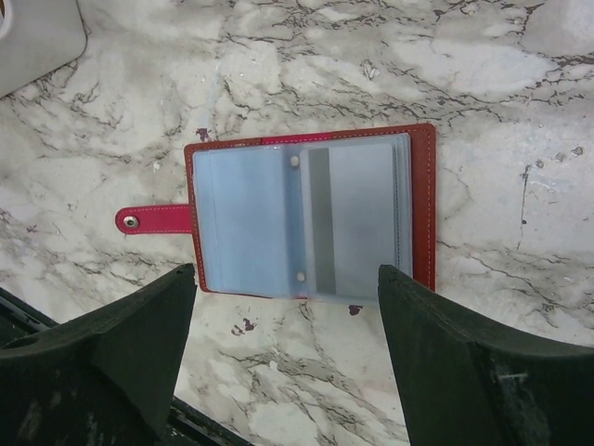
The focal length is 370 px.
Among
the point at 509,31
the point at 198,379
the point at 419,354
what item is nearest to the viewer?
the point at 419,354

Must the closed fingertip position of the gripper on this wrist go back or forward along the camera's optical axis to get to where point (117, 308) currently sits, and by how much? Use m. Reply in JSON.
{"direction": "back", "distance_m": 0.051}

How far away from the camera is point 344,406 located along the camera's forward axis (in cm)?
24.4

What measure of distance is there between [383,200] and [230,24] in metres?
0.145

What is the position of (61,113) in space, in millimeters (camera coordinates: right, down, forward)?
(-189, -89, 285)

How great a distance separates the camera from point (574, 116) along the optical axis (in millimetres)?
174

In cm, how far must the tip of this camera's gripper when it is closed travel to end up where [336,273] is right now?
7.2

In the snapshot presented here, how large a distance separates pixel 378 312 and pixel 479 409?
0.530 ft

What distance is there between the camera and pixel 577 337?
190mm

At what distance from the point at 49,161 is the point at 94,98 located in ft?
0.240

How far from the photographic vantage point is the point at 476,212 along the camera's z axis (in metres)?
0.196

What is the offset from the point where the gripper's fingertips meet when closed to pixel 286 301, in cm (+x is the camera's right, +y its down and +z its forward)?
(-0.3, 3.2, 9.6)

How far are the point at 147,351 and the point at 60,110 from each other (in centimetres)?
26.7

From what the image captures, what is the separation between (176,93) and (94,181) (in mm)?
104

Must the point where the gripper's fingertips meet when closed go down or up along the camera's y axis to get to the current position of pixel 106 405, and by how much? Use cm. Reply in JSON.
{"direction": "down", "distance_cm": 2.1}

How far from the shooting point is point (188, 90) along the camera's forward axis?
24.3 cm

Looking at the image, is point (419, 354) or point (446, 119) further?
point (446, 119)

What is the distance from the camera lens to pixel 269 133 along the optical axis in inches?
9.00

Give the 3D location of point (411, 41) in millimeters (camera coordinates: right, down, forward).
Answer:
(59, -98, 192)

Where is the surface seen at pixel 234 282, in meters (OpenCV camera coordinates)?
(-0.044, 0.038, 0.243)

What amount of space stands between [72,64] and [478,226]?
1.003 feet

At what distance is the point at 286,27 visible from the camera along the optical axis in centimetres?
21.3

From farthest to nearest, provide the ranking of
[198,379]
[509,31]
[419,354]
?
[198,379]
[509,31]
[419,354]

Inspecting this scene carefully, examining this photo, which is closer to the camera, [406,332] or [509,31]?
[406,332]

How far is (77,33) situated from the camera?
0.256m

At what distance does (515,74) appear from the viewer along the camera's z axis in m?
0.179
